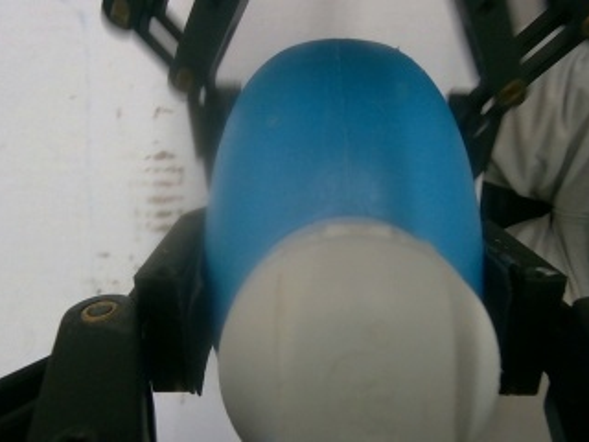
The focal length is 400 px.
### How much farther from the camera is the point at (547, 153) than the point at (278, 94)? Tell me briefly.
by 33.4 cm

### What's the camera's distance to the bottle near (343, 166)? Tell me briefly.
Depth: 7.1 cm.

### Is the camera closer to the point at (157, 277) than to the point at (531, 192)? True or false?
true

